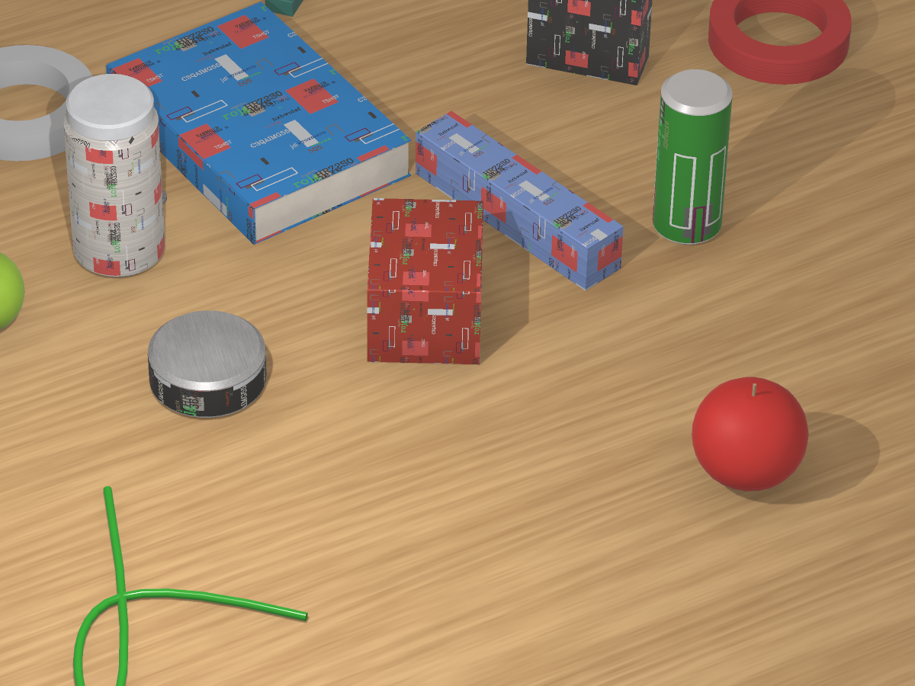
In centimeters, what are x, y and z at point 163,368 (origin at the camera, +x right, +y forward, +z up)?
(-21.1, 262.0, -1.8)

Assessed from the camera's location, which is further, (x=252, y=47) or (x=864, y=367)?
(x=252, y=47)

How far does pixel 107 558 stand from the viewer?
2.53 m

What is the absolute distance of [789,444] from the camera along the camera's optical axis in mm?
2543

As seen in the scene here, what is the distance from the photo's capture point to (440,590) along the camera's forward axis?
98.83 inches

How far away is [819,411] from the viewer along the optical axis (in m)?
2.65

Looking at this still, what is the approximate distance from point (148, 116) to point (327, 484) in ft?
1.00

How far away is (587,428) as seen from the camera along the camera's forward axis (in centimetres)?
263.0

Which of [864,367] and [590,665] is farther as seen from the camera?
[864,367]

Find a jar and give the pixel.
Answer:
[114,175]

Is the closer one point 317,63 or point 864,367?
point 864,367

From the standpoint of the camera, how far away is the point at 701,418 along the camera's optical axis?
2559 mm

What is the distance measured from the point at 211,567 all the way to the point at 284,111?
0.46 meters

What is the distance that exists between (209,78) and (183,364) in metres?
0.33

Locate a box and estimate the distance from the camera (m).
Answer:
[425, 281], 2.638 m

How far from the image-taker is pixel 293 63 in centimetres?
288.0

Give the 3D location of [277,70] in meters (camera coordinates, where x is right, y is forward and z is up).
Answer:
(-0.142, 2.874, 0.214)

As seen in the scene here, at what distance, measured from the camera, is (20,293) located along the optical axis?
2677 mm

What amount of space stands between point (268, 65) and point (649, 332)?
0.40 m
